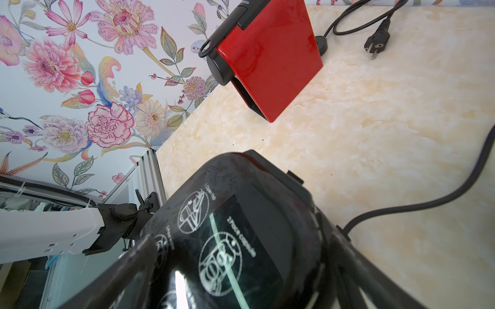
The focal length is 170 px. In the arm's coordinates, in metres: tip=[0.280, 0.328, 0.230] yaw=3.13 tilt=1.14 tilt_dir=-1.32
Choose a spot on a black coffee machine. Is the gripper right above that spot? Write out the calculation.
Black coffee machine: pixel (239, 243)
Where the gripper would land: (242, 246)
Offset right in the picture ≈ 0.008 m
Offset up in the picture ≈ -0.001 m
Picture right, in the arm's axes = (cos(yaw), sin(yaw)) = (cos(3.13), sin(3.13)) = (-1.000, 0.012)
Picture up, in the arm's axes = (-sin(yaw), cos(yaw)) = (-0.012, -1.000)
Move = offset right × picture right + offset up × picture up = 0.008 × (-1.000, 0.012) + (-0.001) × (-0.012, -1.000) = (-0.008, 0.001) m
New position = tip + move = (0.280, 0.328) + (-0.008, 0.001) = (0.272, 0.329) m
Length of the move = √((-0.008)² + 0.001²) = 0.008 m
Lined up (within 0.02 m)? 0.008 < 0.02, so yes
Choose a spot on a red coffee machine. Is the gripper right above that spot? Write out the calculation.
Red coffee machine: pixel (262, 53)
Where the gripper would land: (242, 246)
Offset right in the picture ≈ -0.004 m
Offset up in the picture ≈ 0.314 m
Picture right, in the arm's axes = (cos(yaw), sin(yaw)) = (cos(3.13), sin(3.13)) = (-1.000, 0.012)
Picture up, in the arm's axes = (-sin(yaw), cos(yaw)) = (-0.012, -1.000)
Move = offset right × picture right + offset up × picture up = -0.004 × (-1.000, 0.012) + 0.314 × (-0.012, -1.000) = (0.000, -0.314) m
New position = tip + move = (0.280, 0.328) + (0.000, -0.314) = (0.280, 0.014) m
Length of the move = √(0.000² + (-0.314)²) = 0.314 m
Lined up (within 0.02 m)? 0.314 ≥ 0.02, so no
